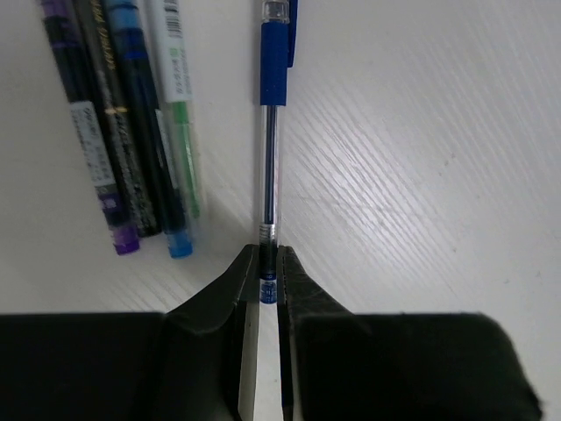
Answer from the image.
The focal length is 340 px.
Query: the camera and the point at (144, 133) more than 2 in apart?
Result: yes
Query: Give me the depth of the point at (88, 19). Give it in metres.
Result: 0.117 m
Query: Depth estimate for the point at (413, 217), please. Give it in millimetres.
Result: 164 mm
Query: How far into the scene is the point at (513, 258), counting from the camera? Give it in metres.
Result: 0.181 m
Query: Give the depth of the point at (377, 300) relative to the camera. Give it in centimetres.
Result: 17.1 cm
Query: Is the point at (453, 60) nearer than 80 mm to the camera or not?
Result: no
